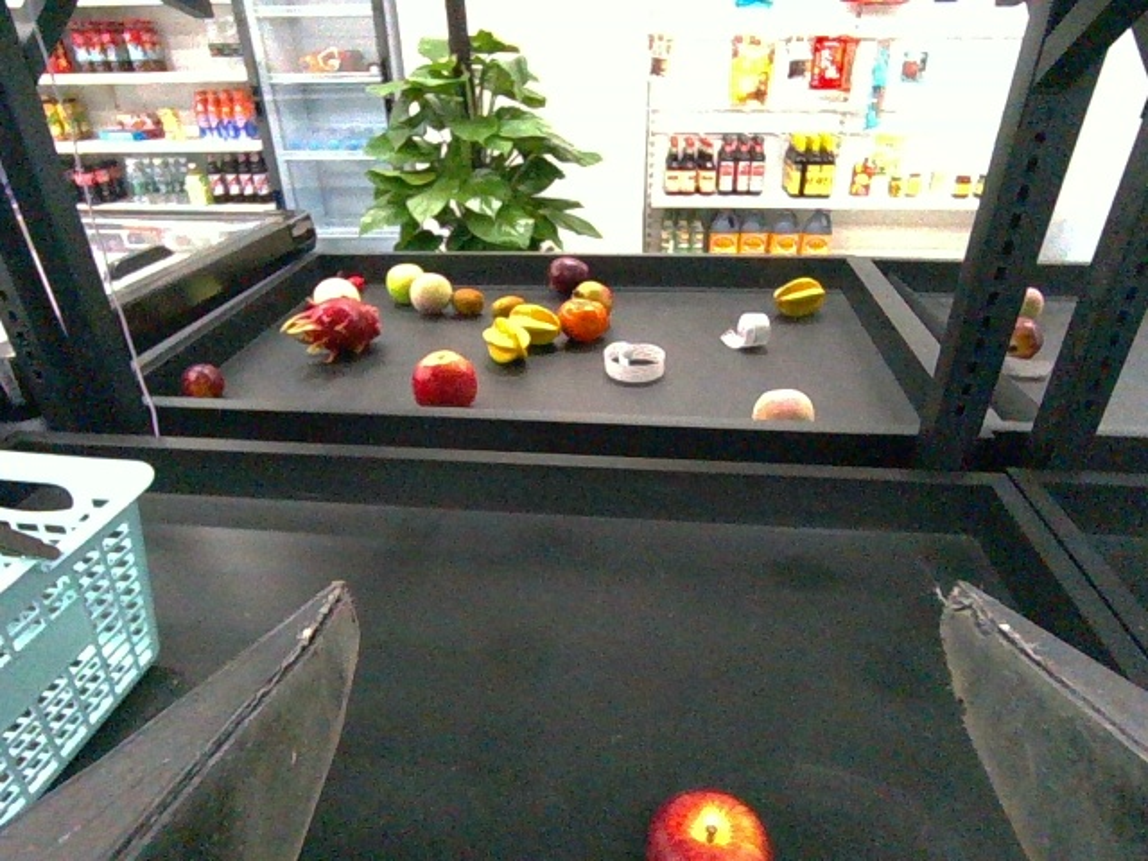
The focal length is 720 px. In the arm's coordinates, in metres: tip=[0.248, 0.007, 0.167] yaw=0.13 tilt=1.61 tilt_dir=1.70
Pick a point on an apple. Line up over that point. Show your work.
Apple: at (711, 829)
Where the gripper would land: below the picture
Offset right in the picture ≈ 0.066 m
Offset up in the picture ≈ 0.201 m
Picture right, in the arm's axes = (cos(yaw), sin(yaw)) = (cos(0.13), sin(0.13)) = (0.992, 0.130)
Picture up, in the arm's axes = (-sin(yaw), cos(yaw)) = (-0.130, 0.992)
Move = offset right · picture right + offset up · picture up = 0.066 · (0.992, 0.130) + 0.201 · (-0.130, 0.992) = (0.039, 0.208) m
New position = tip + move = (0.248, 0.007) + (0.039, 0.208) = (0.287, 0.215) m
Length of the move = √(0.039² + 0.208²) = 0.212 m
Lined up already (within 0.02 m)? 0.212 ≥ 0.02, so no
